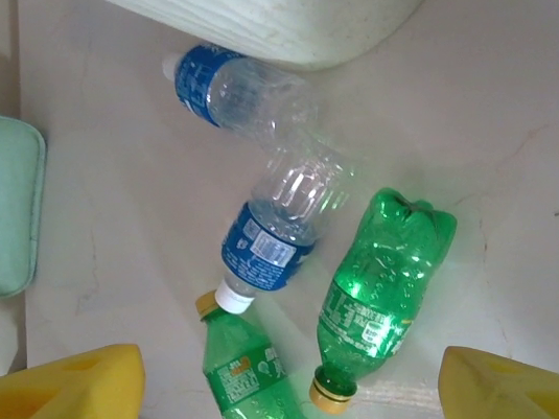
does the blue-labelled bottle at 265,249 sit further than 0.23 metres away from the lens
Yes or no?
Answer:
Yes.
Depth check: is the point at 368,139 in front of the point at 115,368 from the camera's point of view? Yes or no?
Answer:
No.
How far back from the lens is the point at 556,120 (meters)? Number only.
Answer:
0.244
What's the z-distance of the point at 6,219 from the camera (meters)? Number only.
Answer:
0.570
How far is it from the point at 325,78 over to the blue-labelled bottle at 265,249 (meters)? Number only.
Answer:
0.149
